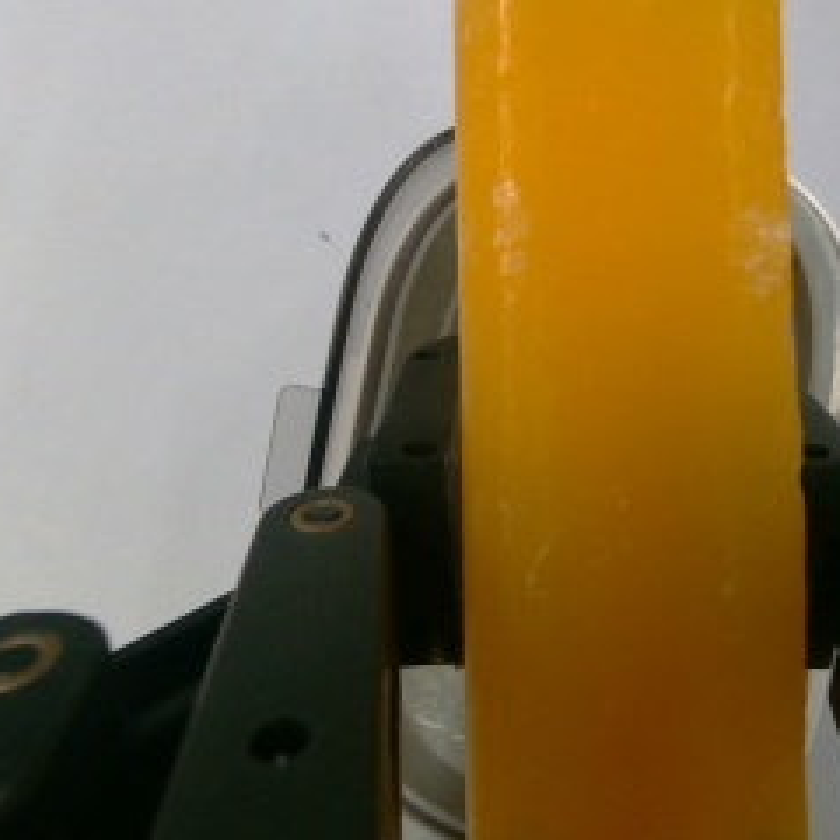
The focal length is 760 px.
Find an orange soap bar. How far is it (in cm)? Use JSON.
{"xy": [624, 253], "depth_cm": 7.4}
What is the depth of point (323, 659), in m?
0.058
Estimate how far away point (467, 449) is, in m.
0.077
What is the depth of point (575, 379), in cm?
7.4
